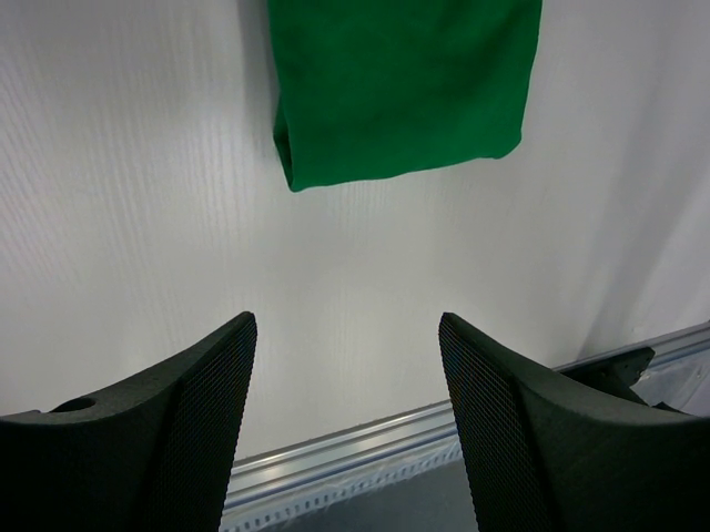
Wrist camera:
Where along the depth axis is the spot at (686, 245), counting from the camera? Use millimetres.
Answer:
468
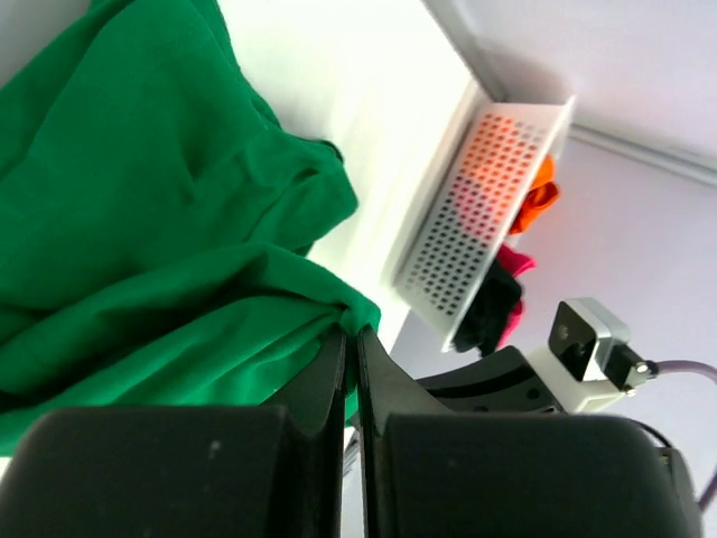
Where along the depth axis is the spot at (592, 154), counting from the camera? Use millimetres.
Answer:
702
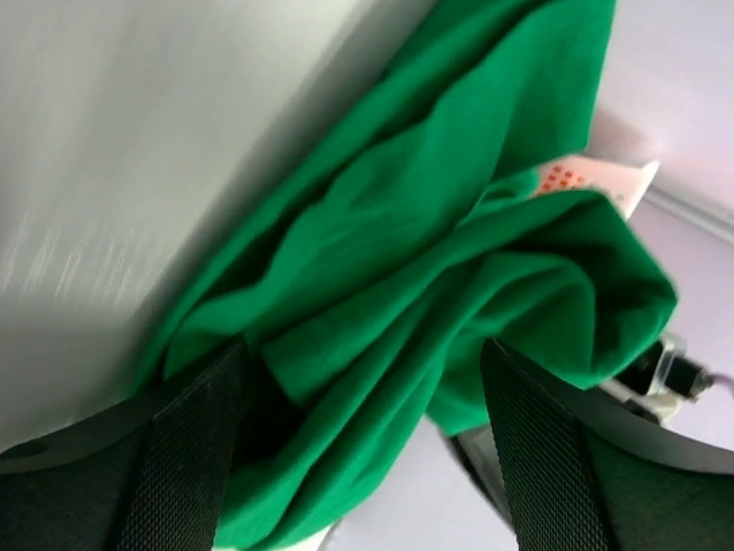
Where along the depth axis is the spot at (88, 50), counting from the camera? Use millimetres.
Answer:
68
